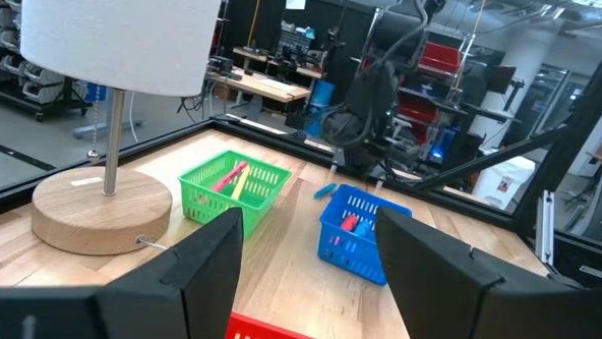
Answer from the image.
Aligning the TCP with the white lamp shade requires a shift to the left.
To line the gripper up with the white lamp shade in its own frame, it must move 6.7 centimeters up.
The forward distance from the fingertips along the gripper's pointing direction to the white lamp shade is 18.5 centimeters.
